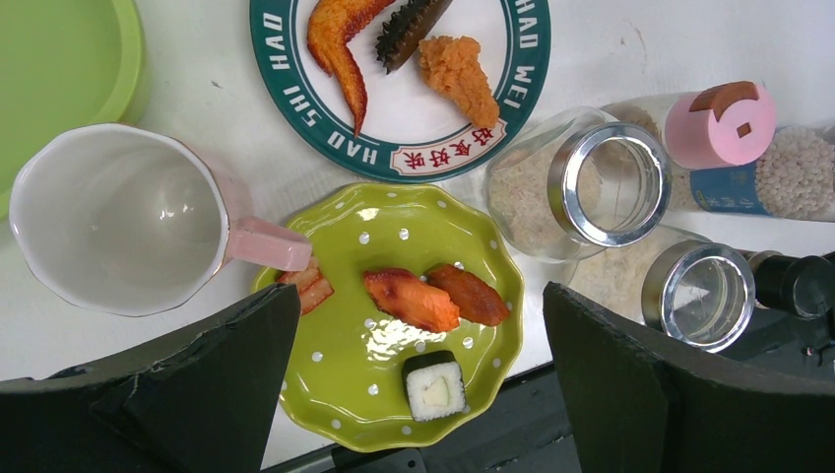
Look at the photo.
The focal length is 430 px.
Q: need width of the green dotted plate at column 384, row 226
(Unit: cm)
A: 15.7 cm
Q: Estimate the camera's range to the mug. (Unit: cm)
A: 25.0 cm
